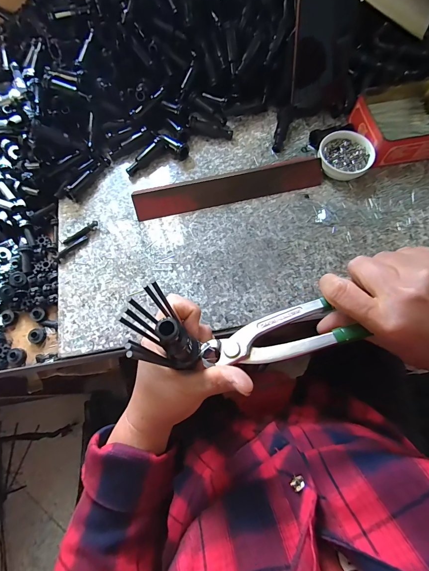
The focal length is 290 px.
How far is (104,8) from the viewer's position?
0.402m

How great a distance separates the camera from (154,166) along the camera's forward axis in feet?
1.402

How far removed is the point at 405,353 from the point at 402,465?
0.078 m

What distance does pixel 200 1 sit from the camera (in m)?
0.418

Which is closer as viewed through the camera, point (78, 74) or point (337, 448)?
point (337, 448)

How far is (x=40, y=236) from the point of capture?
40.6 centimetres

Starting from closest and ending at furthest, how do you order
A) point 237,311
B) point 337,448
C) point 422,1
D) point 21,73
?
point 337,448
point 237,311
point 21,73
point 422,1

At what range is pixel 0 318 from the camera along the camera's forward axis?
0.368 meters

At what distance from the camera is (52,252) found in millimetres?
402

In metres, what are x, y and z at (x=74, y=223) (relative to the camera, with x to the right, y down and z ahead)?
(-0.194, -0.085, 0.394)

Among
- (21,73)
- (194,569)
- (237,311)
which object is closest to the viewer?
(194,569)

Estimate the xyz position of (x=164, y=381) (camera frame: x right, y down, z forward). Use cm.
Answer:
(-3.8, 7.3, 22.1)

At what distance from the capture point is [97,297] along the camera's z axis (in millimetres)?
360

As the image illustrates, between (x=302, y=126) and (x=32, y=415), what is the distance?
1.270 meters

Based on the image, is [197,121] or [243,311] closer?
[243,311]

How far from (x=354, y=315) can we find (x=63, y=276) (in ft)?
1.109

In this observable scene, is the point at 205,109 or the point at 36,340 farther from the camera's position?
the point at 205,109

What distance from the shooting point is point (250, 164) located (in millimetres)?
428

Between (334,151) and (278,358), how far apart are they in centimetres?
33.4

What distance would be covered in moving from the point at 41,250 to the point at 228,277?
26.1 centimetres

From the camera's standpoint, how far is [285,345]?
22.9cm

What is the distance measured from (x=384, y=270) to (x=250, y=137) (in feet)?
1.078

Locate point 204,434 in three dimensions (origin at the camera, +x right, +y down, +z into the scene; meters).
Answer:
(-0.014, 0.216, 0.423)
